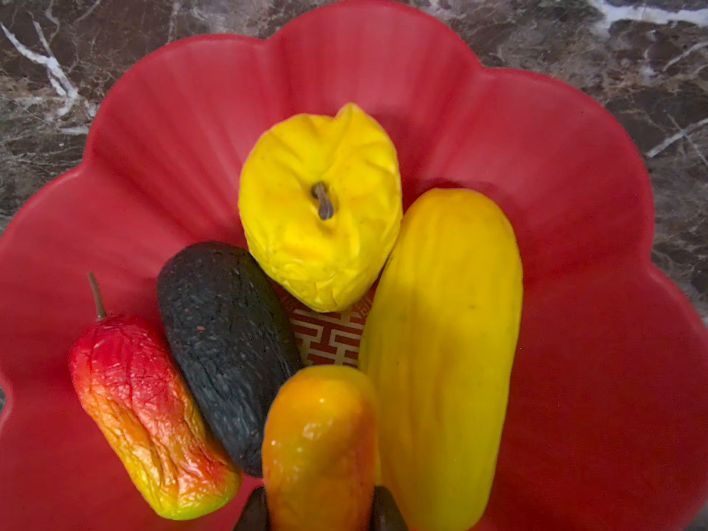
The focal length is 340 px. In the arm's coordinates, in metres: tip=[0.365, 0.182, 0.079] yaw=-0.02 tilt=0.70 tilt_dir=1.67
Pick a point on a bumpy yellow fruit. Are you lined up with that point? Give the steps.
Bumpy yellow fruit: at (321, 210)
Where the gripper would land if lowered vertically: (312, 499)
Gap right in the image ≈ 0.003 m
Gap up in the image ≈ 0.081 m
Image right, in the arm's axes = (cos(yaw), sin(yaw)) = (cos(-0.02), sin(-0.02)) = (1.000, -0.020)
Image up, in the arm's axes = (-sin(yaw), cos(yaw)) = (0.020, 1.000)
Move = gap right × image right + gap up × image up = 0.003 × (1.000, -0.020) + 0.081 × (0.020, 1.000) = (0.005, 0.081) m
New position = tip + move = (0.365, 0.182) + (0.005, 0.081) = (0.370, 0.263) m
Length of the move = √(0.005² + 0.081²) = 0.081 m
Lined up (within 0.02 m)? 0.081 ≥ 0.02, so no
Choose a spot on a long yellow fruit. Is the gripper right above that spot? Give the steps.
Long yellow fruit: at (438, 342)
Where the gripper would land if lowered vertically: (312, 499)
Gap right in the image ≈ 0.040 m
Gap up in the image ≈ 0.043 m
Image right, in the arm's axes = (cos(yaw), sin(yaw)) = (cos(-0.02), sin(-0.02)) = (1.000, -0.020)
Image up, in the arm's axes = (-sin(yaw), cos(yaw)) = (0.020, 1.000)
Move = gap right × image right + gap up × image up = 0.040 × (1.000, -0.020) + 0.043 × (0.020, 1.000) = (0.041, 0.042) m
New position = tip + move = (0.365, 0.182) + (0.041, 0.042) = (0.406, 0.224) m
Length of the move = √(0.041² + 0.042²) = 0.059 m
Lined up (within 0.02 m)? 0.059 ≥ 0.02, so no
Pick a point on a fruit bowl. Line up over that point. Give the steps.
Fruit bowl: at (616, 425)
Where the gripper would land if lowered vertically: (312, 499)
Gap right in the image ≈ 0.103 m
Gap up in the image ≈ 0.016 m
Image right, in the arm's axes = (cos(yaw), sin(yaw)) = (cos(-0.02), sin(-0.02)) = (1.000, -0.020)
Image up, in the arm's axes = (-sin(yaw), cos(yaw)) = (0.020, 1.000)
Move = gap right × image right + gap up × image up = 0.103 × (1.000, -0.020) + 0.016 × (0.020, 1.000) = (0.103, 0.014) m
New position = tip + move = (0.365, 0.182) + (0.103, 0.014) = (0.468, 0.196) m
Length of the move = √(0.103² + 0.014²) = 0.104 m
Lined up before moving (within 0.02 m)? 0.104 ≥ 0.02, so no
